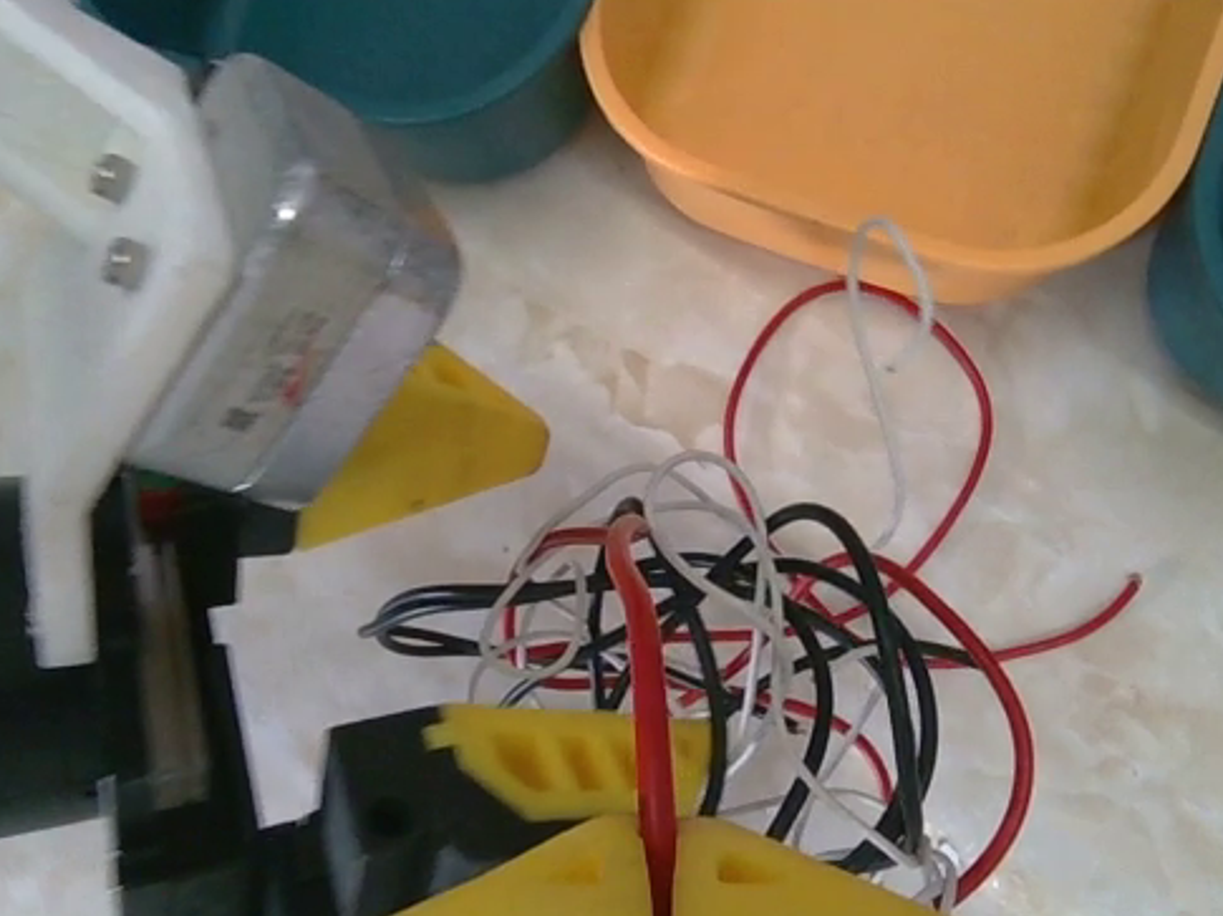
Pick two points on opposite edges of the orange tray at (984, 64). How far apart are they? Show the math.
True size ~ 15.5 cm
Edge pixels: (596, 92), (1214, 92)
Size in the image = 1214 - 596 = 618 px
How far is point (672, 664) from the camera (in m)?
0.294
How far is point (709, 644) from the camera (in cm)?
27.0
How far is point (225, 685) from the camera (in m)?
0.154
